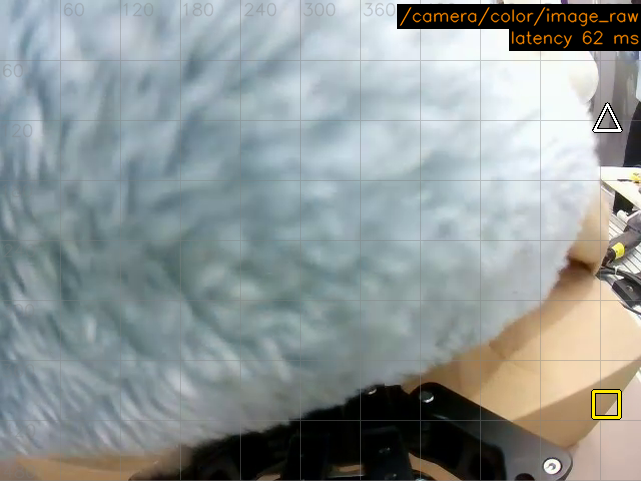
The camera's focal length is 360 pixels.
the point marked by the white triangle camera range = 246.4 centimetres
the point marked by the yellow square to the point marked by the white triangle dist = 366.6 centimetres
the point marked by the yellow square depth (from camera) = 15.9 centimetres
